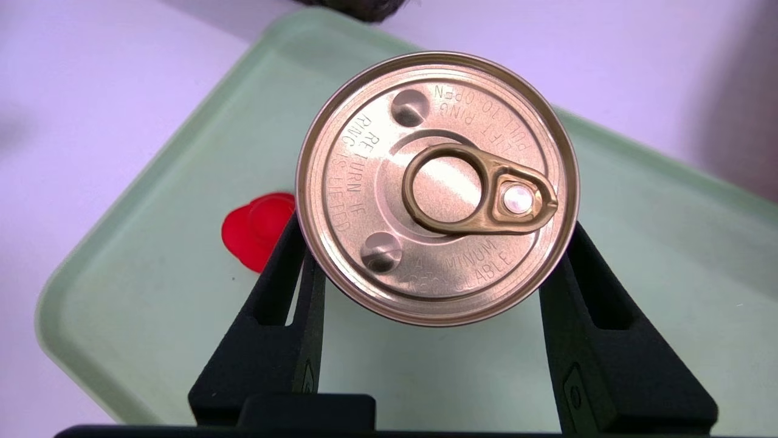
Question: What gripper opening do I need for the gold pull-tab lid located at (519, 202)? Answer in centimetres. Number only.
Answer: 2.0

